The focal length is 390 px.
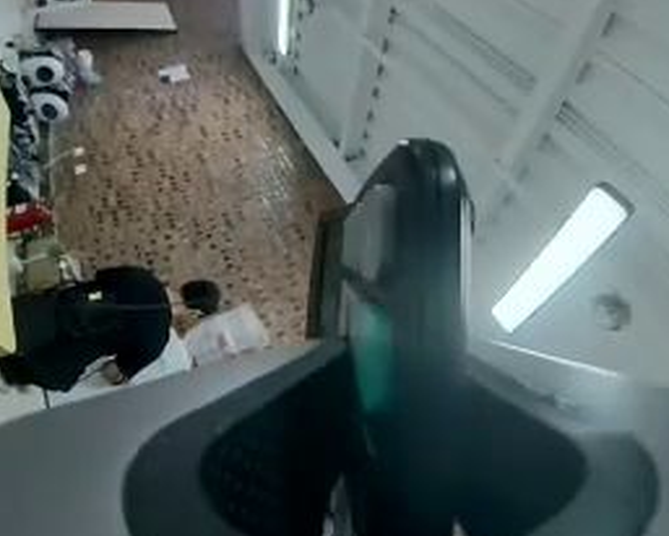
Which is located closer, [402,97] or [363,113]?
[402,97]

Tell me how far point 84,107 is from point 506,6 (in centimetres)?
395.1

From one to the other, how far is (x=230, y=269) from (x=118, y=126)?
1.95m

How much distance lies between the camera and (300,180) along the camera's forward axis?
3373mm

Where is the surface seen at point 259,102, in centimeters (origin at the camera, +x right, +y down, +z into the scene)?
(-82.0, -167.7, 382.3)

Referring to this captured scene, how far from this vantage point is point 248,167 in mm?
3359

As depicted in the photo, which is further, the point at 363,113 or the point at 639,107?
the point at 363,113

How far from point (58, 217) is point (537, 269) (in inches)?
130.92

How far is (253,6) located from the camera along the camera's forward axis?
366.2 cm

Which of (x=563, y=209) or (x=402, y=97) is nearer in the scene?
(x=563, y=209)

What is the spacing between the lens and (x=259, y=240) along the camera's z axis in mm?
3014

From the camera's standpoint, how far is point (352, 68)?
2815 millimetres

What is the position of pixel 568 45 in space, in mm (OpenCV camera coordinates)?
(974, -865, 1265)

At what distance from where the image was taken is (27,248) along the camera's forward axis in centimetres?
211.6

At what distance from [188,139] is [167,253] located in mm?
1230

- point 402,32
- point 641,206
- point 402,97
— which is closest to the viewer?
point 641,206

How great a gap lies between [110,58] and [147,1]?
1510 millimetres

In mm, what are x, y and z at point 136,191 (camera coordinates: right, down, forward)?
(-1637, -557, 3078)

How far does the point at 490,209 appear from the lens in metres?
2.28

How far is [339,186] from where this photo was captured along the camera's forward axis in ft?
11.13

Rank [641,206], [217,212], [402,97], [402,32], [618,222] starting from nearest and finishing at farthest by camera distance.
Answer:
[618,222] < [641,206] < [402,32] < [402,97] < [217,212]

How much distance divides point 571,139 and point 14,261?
9.984 ft

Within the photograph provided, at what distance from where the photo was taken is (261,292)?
2801mm
